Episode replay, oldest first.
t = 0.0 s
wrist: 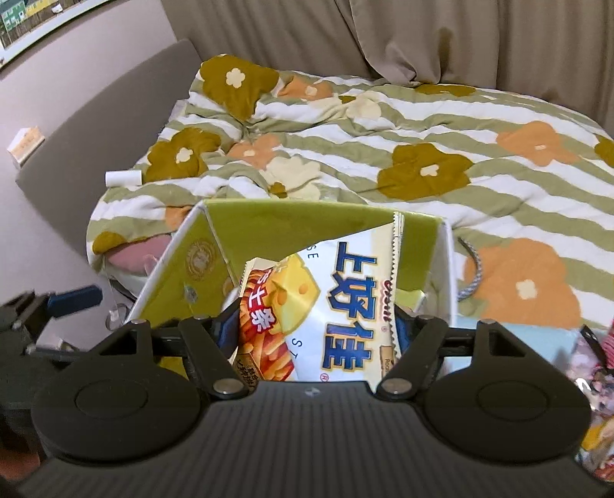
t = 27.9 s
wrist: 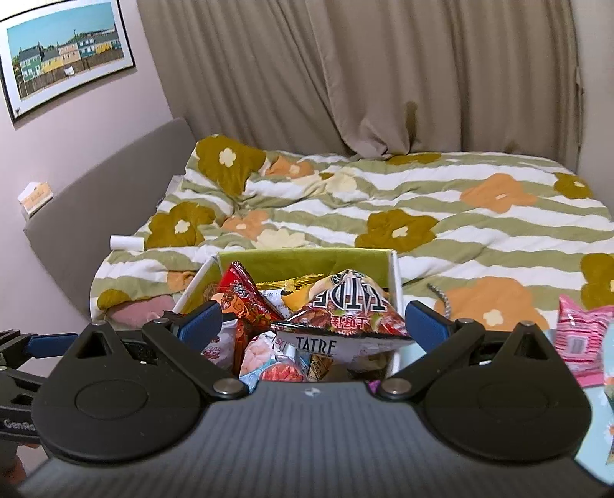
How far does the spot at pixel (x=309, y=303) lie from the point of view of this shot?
9.0 inches.
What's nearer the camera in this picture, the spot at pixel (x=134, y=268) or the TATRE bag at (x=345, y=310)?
The TATRE bag at (x=345, y=310).
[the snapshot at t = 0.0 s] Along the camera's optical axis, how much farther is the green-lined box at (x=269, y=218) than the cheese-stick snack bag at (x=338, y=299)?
6.6 inches.
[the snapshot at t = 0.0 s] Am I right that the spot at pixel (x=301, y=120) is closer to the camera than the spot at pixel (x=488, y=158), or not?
No.
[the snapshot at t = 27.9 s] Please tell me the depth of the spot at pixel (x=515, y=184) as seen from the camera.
31.7 inches.
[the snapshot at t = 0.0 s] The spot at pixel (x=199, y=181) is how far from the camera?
29.7 inches.
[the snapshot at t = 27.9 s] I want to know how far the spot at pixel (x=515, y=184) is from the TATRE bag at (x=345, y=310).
36.9 inches.
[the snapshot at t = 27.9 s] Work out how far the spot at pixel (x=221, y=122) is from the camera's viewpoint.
55.9 inches.
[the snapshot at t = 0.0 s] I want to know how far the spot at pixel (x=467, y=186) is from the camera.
22.8 inches.
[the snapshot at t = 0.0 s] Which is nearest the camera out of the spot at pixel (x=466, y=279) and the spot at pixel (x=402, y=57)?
The spot at pixel (x=466, y=279).
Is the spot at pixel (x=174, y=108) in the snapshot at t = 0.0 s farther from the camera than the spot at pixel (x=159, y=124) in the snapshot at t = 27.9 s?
No.
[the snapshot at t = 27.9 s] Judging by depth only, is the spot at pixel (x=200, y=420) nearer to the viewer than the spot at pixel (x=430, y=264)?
Yes.
